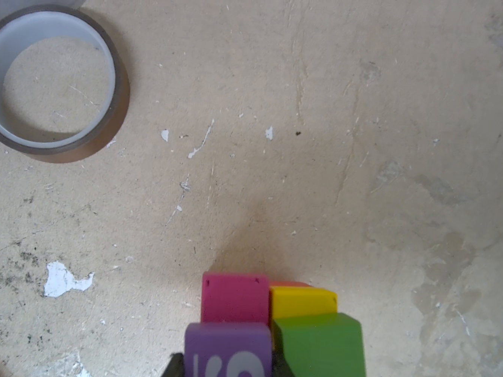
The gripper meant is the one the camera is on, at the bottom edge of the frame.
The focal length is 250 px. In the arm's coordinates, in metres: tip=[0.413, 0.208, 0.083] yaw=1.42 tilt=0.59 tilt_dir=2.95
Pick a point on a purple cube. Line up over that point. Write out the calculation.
Purple cube: at (228, 351)
Where the gripper would land: (221, 369)
Offset right in the picture ≈ 0.002 m
Offset up in the picture ≈ 0.008 m
Picture right, in the arm's axes = (cos(yaw), sin(yaw)) = (cos(1.42), sin(1.42)) = (0.150, 0.989)
Picture up, in the arm's axes = (-sin(yaw), cos(yaw)) = (-0.989, 0.150)
Move = offset right × picture right + offset up × picture up = 0.002 × (0.150, 0.989) + 0.008 × (-0.989, 0.150) = (-0.008, 0.003) m
New position = tip + move = (0.413, 0.208) + (-0.008, 0.003) = (0.405, 0.211) m
Distance to move = √((-0.008)² + 0.003²) = 0.009 m
Lined up to begin with (within 0.02 m)? 0.009 < 0.02, so yes
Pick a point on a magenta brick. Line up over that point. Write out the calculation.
Magenta brick: at (236, 294)
Where the gripper would land: (221, 369)
Offset right in the picture ≈ 0.007 m
Offset up in the picture ≈ 0.023 m
Picture right, in the arm's axes = (cos(yaw), sin(yaw)) = (cos(1.42), sin(1.42)) = (0.150, 0.989)
Picture up, in the arm's axes = (-sin(yaw), cos(yaw)) = (-0.989, 0.150)
Move = offset right × picture right + offset up × picture up = 0.007 × (0.150, 0.989) + 0.023 × (-0.989, 0.150) = (-0.022, 0.010) m
New position = tip + move = (0.413, 0.208) + (-0.022, 0.010) = (0.391, 0.218) m
Distance to move = √((-0.022)² + 0.010²) = 0.024 m
Lined up to begin with (within 0.02 m)? 0.024 ≥ 0.02, so no
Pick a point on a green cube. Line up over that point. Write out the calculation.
Green cube: at (318, 341)
Where the gripper would land: (221, 369)
Offset right in the picture ≈ 0.036 m
Offset up in the picture ≈ 0.010 m
Picture right, in the arm's axes = (cos(yaw), sin(yaw)) = (cos(1.42), sin(1.42)) = (0.150, 0.989)
Picture up, in the arm's axes = (-sin(yaw), cos(yaw)) = (-0.989, 0.150)
Move = offset right × picture right + offset up × picture up = 0.036 × (0.150, 0.989) + 0.010 × (-0.989, 0.150) = (-0.004, 0.037) m
New position = tip + move = (0.413, 0.208) + (-0.004, 0.037) = (0.409, 0.245) m
Distance to move = √((-0.004)² + 0.037²) = 0.037 m
Lined up to begin with (within 0.02 m)? 0.037 ≥ 0.02, so no
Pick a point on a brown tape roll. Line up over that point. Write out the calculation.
Brown tape roll: at (35, 24)
Where the gripper would land: (221, 369)
Offset right in the picture ≈ -0.118 m
Offset up in the picture ≈ 0.178 m
Picture right, in the arm's axes = (cos(yaw), sin(yaw)) = (cos(1.42), sin(1.42)) = (0.150, 0.989)
Picture up, in the arm's axes = (-sin(yaw), cos(yaw)) = (-0.989, 0.150)
Move = offset right × picture right + offset up × picture up = -0.118 × (0.150, 0.989) + 0.178 × (-0.989, 0.150) = (-0.194, -0.090) m
New position = tip + move = (0.413, 0.208) + (-0.194, -0.090) = (0.219, 0.118) m
Distance to move = √((-0.194)² + (-0.090)²) = 0.214 m
Lined up to begin with (within 0.02 m)? 0.214 ≥ 0.02, so no
